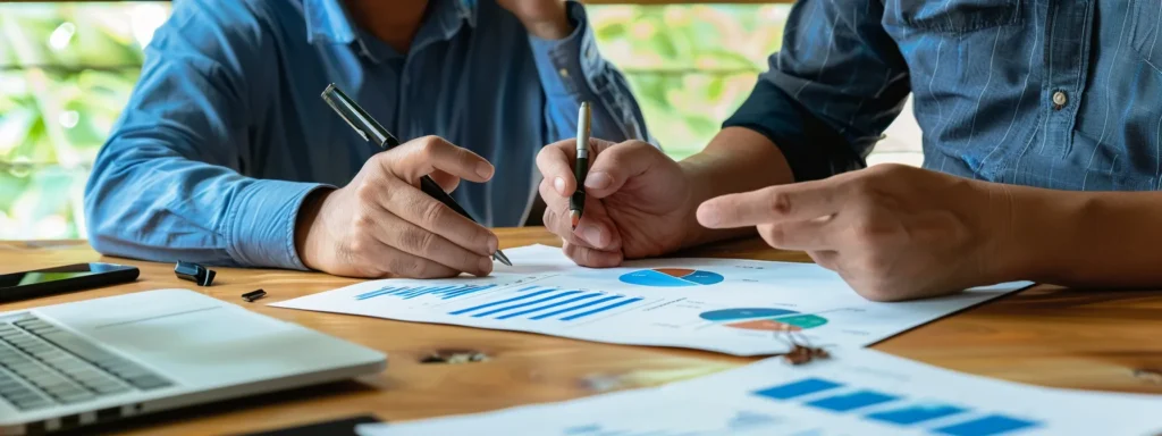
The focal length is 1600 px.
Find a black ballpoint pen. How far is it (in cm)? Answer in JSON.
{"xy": [387, 144], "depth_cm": 97.1}
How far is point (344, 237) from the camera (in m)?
0.922
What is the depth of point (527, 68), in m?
1.355
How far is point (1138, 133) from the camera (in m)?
0.955
